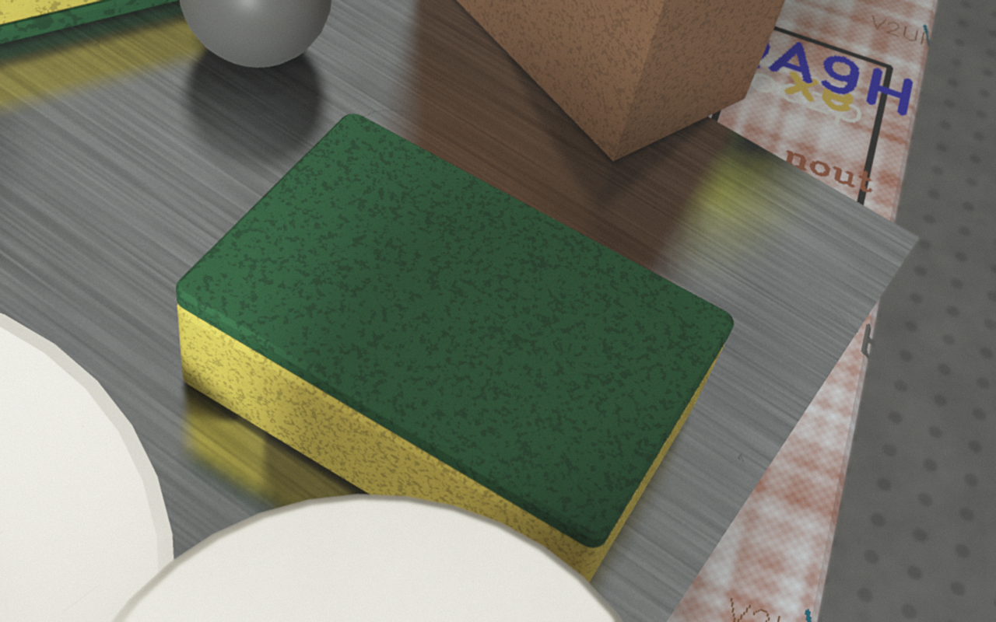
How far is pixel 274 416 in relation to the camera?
0.993 ft

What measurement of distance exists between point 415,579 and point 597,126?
229 millimetres

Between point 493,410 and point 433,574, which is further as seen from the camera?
point 493,410

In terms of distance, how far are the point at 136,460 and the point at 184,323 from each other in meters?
0.039

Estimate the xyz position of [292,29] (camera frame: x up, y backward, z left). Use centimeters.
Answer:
(7.7, -36.1, 5.6)

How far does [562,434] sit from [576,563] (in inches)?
1.07

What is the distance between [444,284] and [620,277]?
0.042 metres

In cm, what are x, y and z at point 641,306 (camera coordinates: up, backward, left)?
(0.1, -30.4, -3.3)

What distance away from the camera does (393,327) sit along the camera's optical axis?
29.0 centimetres

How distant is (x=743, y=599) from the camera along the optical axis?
30.5 centimetres

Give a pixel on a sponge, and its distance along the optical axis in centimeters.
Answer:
(447, 342), 28.9 centimeters

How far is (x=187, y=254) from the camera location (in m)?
0.340

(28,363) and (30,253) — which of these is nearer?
(28,363)

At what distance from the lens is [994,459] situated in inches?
53.10

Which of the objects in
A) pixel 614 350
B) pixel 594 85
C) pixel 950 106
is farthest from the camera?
pixel 950 106

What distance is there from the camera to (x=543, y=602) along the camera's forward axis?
0.174 meters

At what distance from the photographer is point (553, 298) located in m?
0.301

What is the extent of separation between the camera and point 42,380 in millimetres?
280
